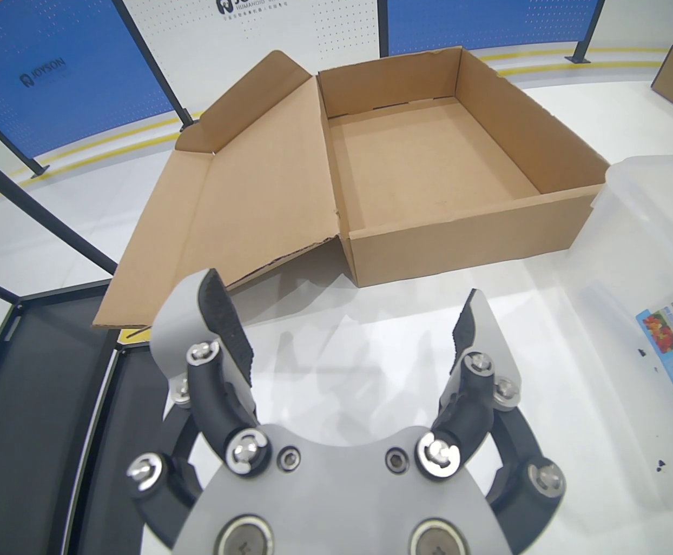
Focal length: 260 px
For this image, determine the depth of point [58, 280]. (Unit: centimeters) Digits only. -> 87.7
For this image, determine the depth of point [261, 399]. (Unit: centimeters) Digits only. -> 19.6
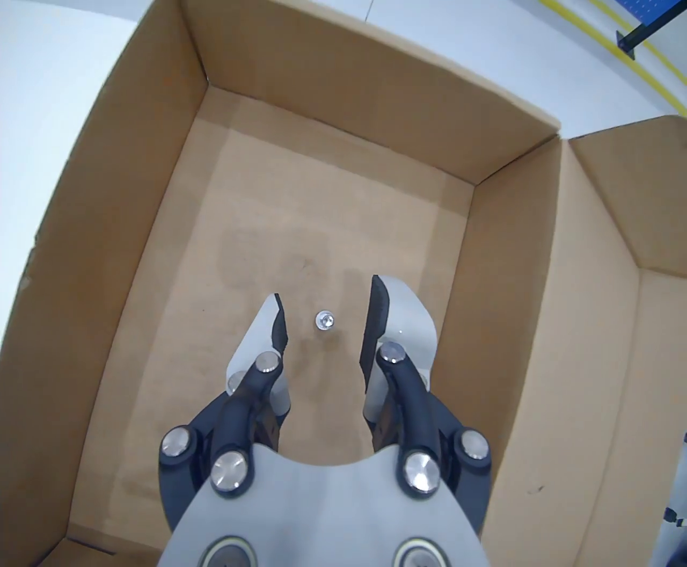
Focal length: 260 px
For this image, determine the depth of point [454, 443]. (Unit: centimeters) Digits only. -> 6.5
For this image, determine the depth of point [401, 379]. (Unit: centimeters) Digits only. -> 7.7
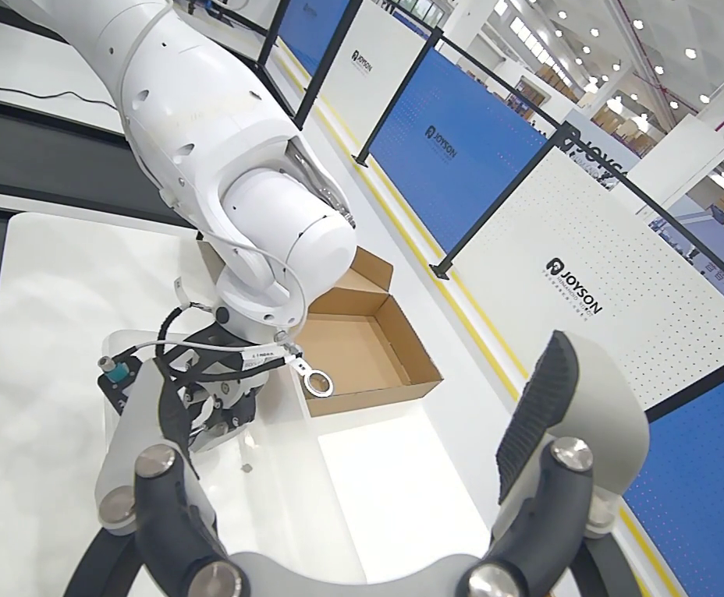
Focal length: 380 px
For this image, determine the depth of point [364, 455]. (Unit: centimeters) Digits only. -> 53.0
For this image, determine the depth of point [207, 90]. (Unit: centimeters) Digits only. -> 27.8
